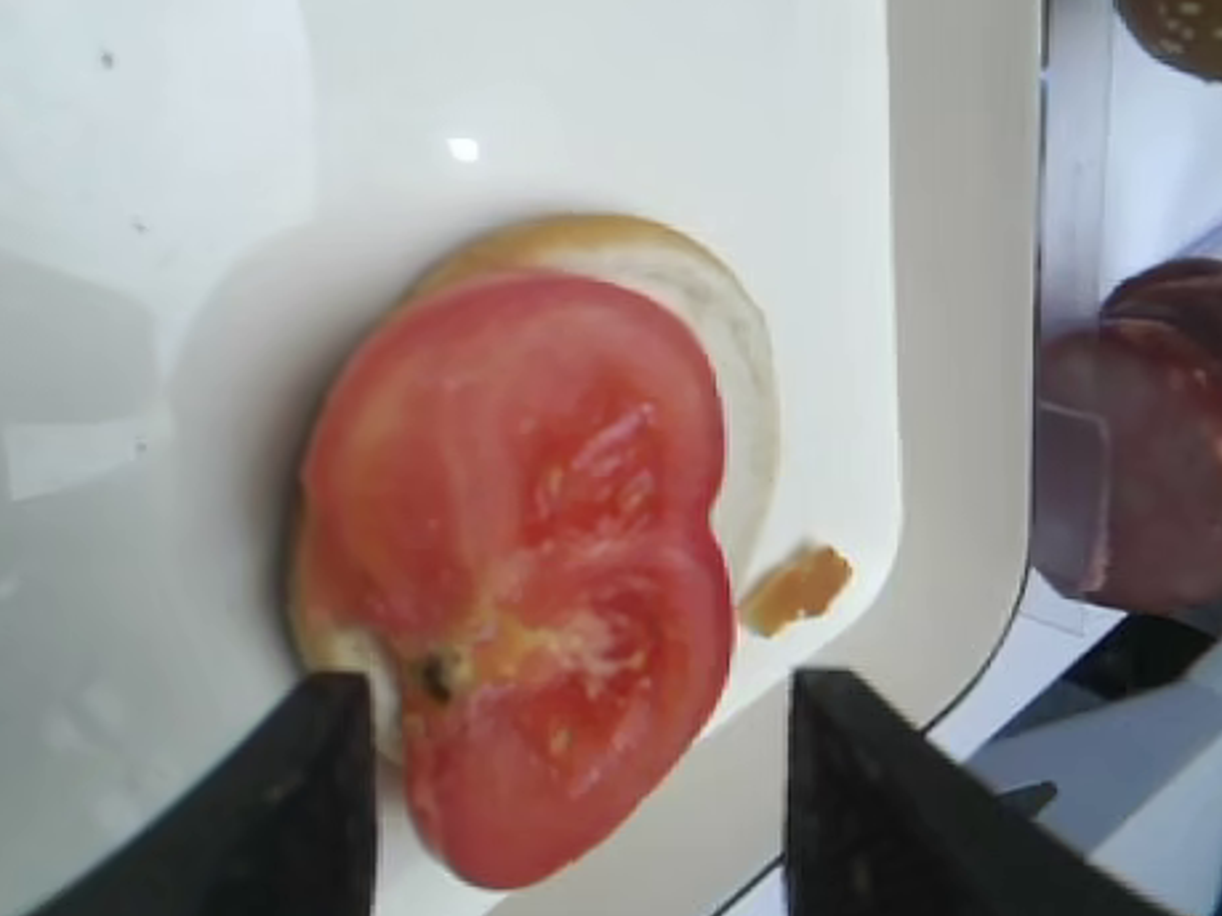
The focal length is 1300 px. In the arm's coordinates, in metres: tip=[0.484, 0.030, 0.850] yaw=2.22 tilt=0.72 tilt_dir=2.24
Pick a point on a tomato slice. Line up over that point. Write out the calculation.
Tomato slice: at (520, 568)
Going straight down, the gripper lands at: (275, 568)
Offset right in the image ≈ 0.024 m
Offset up in the image ≈ 0.000 m
Image right, in the arm's axes = (cos(yaw), sin(yaw)) = (cos(2.22), sin(2.22)) = (-0.605, 0.797)
Image up, in the arm's axes = (-sin(yaw), cos(yaw)) = (-0.797, -0.605)
Move = offset right × image right + offset up × image up = 0.024 × (-0.605, 0.797) + 0.000 × (-0.797, -0.605) = (-0.015, 0.019) m
Target = tip + move = (0.484, 0.030) + (-0.015, 0.019) = (0.469, 0.049) m
Length of the move = √((-0.015)² + 0.019²) = 0.024 m
Lined up before moving (within 0.02 m)? 0.024 ≥ 0.02, so no
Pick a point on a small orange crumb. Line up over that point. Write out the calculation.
Small orange crumb: at (797, 587)
Going straight down, the gripper lands at: (275, 568)
Offset right in the image ≈ 0.110 m
Offset up in the image ≈ -0.041 m
Image right, in the arm's axes = (cos(yaw), sin(yaw)) = (cos(2.22), sin(2.22)) = (-0.605, 0.797)
Image up, in the arm's axes = (-sin(yaw), cos(yaw)) = (-0.797, -0.605)
Move = offset right × image right + offset up × image up = 0.110 × (-0.605, 0.797) + (-0.041) × (-0.797, -0.605) = (-0.034, 0.112) m
Target = tip + move = (0.484, 0.030) + (-0.034, 0.112) = (0.450, 0.142) m
Length of the move = √((-0.034)² + 0.112²) = 0.117 m
Lined up before moving (within 0.02 m)? 0.117 ≥ 0.02, so no
